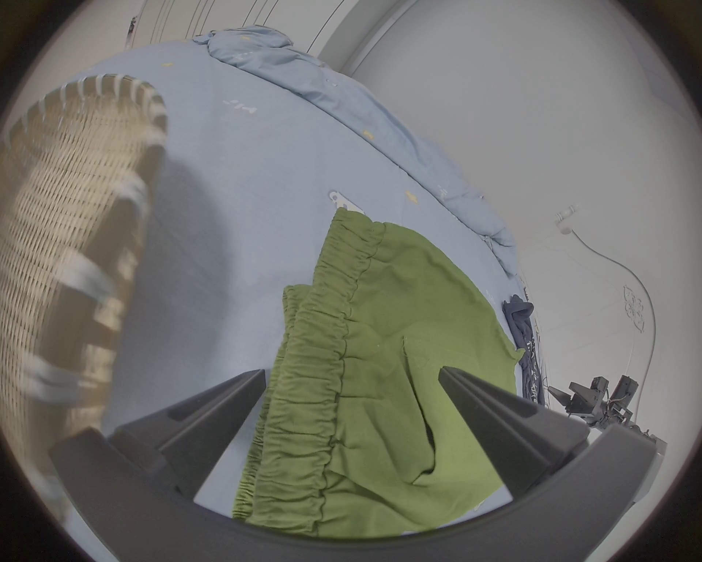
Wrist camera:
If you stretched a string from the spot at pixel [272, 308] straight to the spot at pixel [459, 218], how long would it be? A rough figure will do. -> 58 centimeters
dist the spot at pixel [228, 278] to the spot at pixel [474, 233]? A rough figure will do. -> 70 centimeters
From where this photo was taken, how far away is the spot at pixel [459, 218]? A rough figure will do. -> 51 centimeters
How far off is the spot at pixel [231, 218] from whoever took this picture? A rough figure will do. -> 13 centimeters
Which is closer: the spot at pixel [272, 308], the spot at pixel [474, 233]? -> the spot at pixel [272, 308]
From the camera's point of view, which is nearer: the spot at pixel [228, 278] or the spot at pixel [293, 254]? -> the spot at pixel [228, 278]
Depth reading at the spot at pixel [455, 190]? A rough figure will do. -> 46 centimeters
